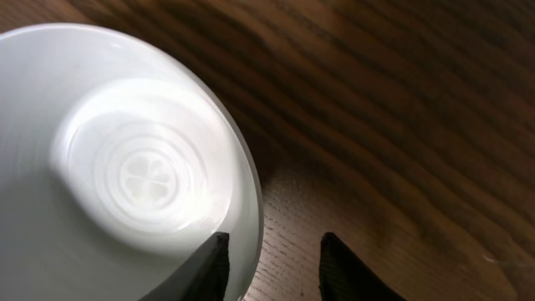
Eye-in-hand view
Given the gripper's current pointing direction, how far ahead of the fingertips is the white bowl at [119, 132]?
around 0.047 meters
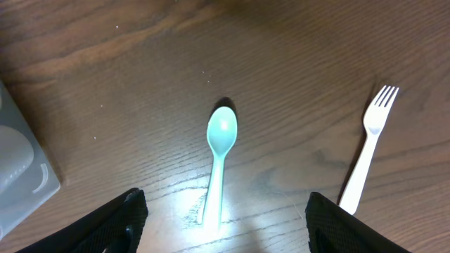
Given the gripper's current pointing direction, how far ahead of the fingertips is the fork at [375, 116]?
around 0.162 meters
